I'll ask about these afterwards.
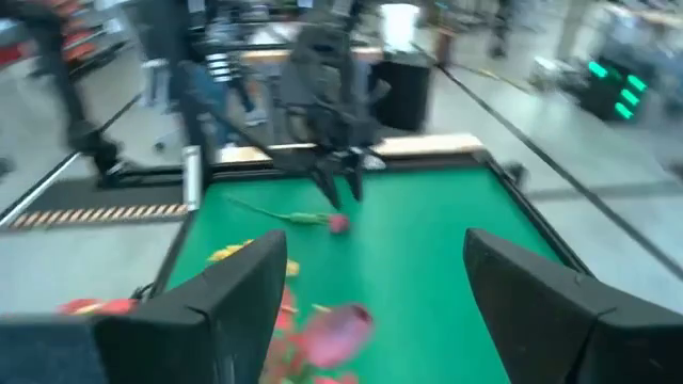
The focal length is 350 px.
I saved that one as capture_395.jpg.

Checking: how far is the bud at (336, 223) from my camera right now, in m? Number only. 0.704
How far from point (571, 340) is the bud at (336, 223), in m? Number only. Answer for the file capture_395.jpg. 0.643
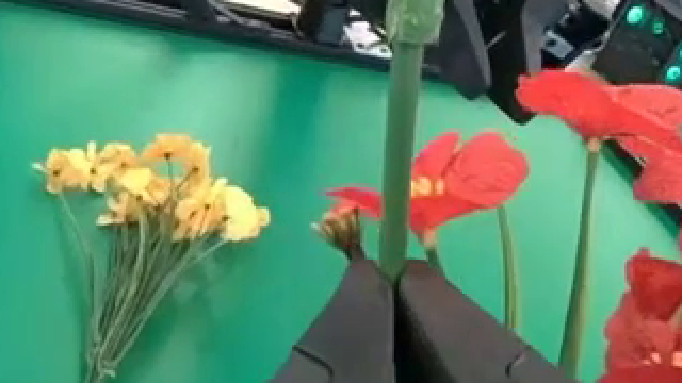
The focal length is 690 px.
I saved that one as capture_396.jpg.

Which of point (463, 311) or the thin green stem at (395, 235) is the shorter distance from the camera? point (463, 311)
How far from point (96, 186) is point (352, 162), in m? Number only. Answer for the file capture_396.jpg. 0.249
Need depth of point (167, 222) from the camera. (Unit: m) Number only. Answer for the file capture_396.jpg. 0.458
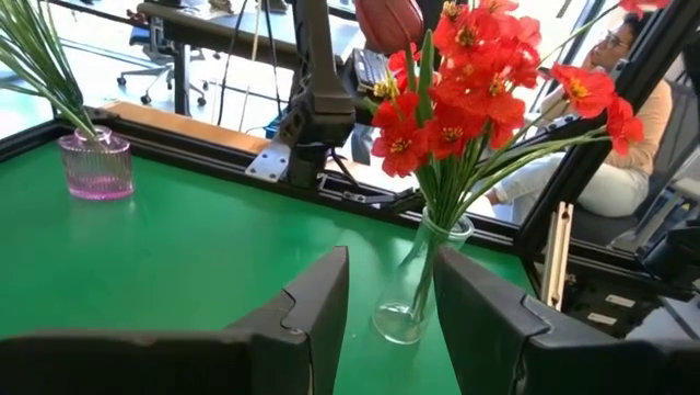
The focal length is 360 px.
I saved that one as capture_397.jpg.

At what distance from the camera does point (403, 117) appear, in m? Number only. 0.215
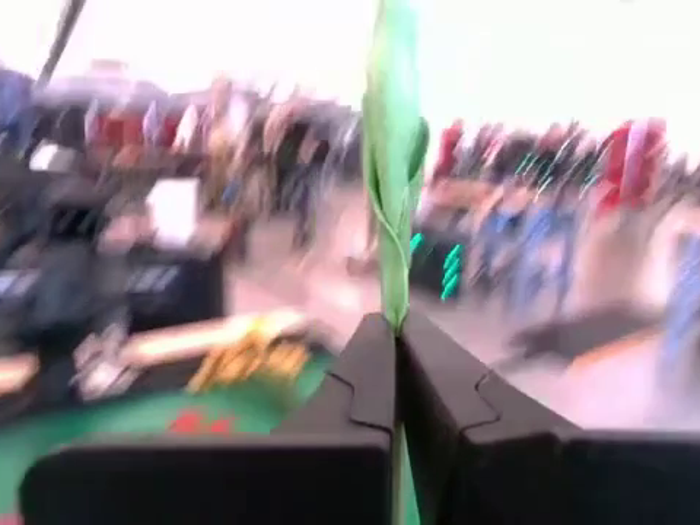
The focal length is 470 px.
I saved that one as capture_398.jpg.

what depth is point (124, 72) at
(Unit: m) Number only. 4.246
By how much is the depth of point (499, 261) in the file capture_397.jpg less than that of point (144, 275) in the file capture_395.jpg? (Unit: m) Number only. 1.197
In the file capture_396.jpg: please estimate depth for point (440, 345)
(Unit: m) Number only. 0.077
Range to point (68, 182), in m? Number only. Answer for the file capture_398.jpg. 0.477
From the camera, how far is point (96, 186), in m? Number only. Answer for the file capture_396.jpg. 0.483
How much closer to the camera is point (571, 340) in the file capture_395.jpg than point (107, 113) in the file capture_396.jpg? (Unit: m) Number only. 0.521
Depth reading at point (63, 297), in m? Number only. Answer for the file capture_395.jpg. 1.624
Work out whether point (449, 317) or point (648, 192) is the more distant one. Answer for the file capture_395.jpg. point (648, 192)
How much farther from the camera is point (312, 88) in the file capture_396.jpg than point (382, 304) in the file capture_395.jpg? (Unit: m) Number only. 0.170
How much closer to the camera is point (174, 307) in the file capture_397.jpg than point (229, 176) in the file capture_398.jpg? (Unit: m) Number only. 4.427
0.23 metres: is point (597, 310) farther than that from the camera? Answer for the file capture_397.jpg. yes
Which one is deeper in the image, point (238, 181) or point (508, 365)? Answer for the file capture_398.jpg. point (238, 181)
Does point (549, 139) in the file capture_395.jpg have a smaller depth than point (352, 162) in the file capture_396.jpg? no
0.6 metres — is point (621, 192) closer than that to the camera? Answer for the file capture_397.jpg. no
